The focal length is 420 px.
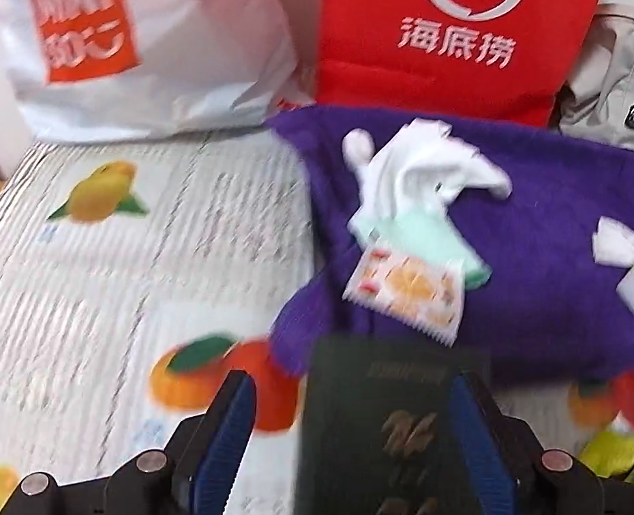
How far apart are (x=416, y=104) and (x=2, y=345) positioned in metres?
0.374

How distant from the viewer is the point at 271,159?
320mm

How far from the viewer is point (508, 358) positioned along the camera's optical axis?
190 mm

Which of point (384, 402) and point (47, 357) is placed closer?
point (384, 402)

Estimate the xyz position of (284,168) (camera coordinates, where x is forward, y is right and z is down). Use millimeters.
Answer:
(315, -25, -67)

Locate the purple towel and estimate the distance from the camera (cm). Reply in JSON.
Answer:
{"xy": [552, 236], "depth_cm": 29.0}

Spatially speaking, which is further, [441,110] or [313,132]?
[441,110]

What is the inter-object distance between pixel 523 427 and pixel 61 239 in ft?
0.974

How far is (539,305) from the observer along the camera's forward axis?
0.818 feet

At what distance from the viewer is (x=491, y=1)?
26.2cm

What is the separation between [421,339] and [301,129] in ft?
0.547

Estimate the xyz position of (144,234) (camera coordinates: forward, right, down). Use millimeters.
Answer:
(268, -117, -16)

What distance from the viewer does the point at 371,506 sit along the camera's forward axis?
0.413 ft

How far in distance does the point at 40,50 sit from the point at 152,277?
0.193m

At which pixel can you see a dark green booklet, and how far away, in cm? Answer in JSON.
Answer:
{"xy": [395, 488], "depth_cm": 13.0}

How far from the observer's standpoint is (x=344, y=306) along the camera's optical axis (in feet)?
0.691

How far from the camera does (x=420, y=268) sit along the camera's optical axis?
24.2cm

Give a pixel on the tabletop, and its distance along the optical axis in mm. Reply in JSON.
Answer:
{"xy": [88, 277], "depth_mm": 245}

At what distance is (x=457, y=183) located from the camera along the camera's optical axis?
0.907 ft

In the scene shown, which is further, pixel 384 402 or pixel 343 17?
pixel 343 17
